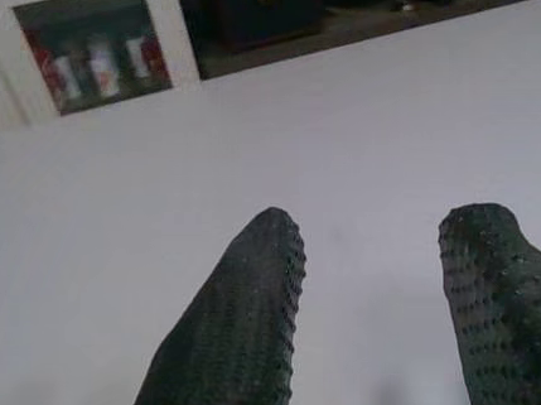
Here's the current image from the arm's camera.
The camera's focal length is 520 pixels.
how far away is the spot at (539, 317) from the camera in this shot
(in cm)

6.1 centimetres

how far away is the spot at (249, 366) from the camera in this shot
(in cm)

6.2 centimetres

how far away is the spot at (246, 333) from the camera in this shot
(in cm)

6.6 centimetres

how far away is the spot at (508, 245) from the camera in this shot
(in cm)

7.3 centimetres

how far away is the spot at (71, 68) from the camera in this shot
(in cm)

109.3 centimetres

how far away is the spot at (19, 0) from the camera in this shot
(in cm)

97.6 centimetres

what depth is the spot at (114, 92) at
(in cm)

113.1 centimetres

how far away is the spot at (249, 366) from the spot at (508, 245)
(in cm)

4.2 centimetres

